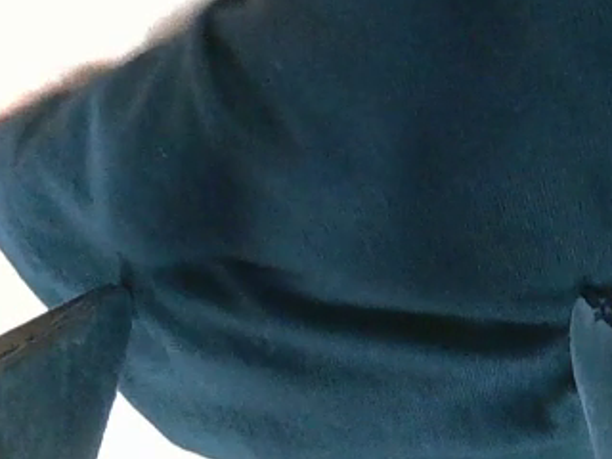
the spot at (215, 155) distance from viewpoint: 0.139 m.
deeper object, the spot at (310, 201) vs the spot at (14, 341): The spot at (310, 201).
the spot at (553, 194) distance to camera: 0.126 m.
more distant of the spot at (570, 115) / the spot at (148, 389): The spot at (148, 389).
the spot at (272, 29) distance from lens: 0.128 m.
